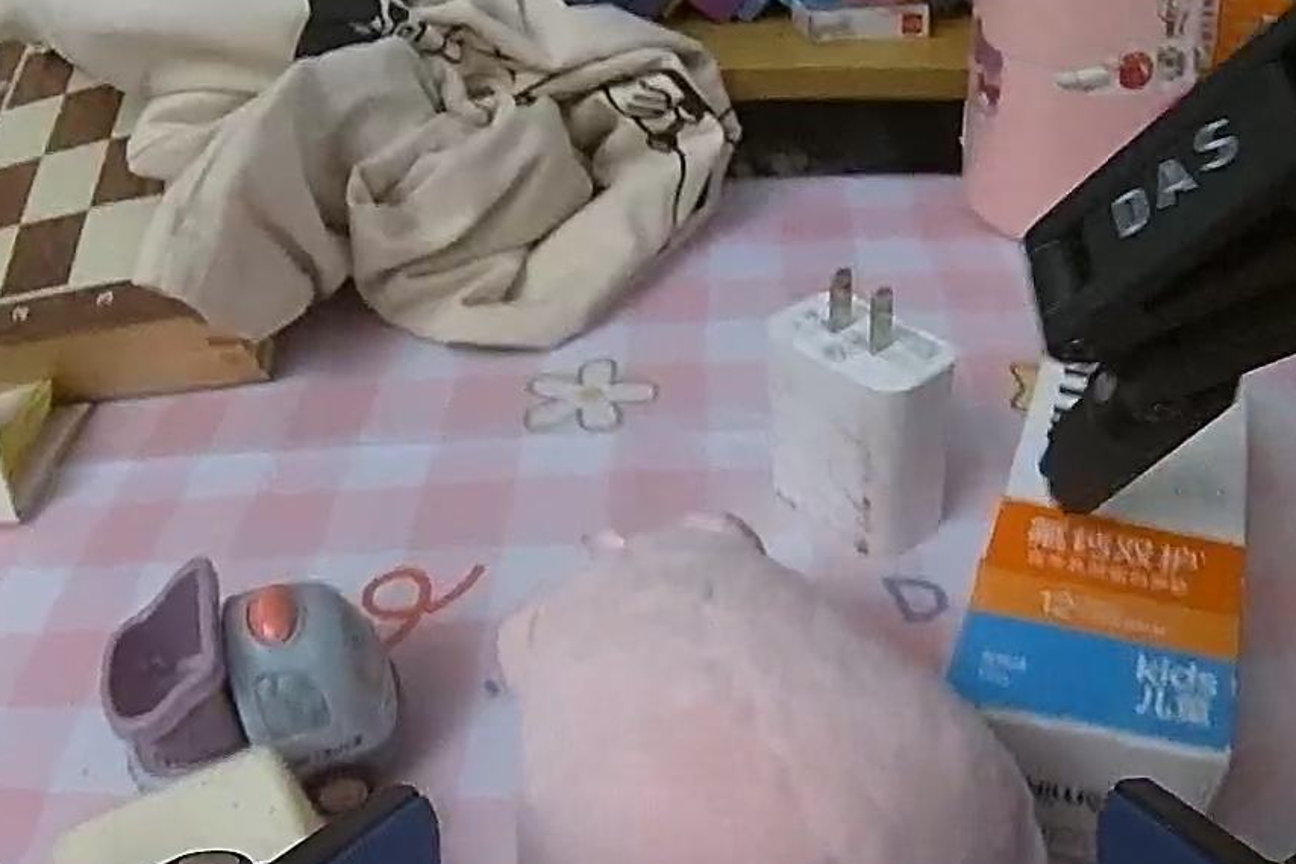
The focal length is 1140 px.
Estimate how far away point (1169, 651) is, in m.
0.200
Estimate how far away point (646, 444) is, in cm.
31.8
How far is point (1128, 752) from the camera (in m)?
0.188
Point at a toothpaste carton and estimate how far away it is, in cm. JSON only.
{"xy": [1101, 629], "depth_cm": 20.5}
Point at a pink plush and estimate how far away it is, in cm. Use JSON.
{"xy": [781, 863], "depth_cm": 13.9}
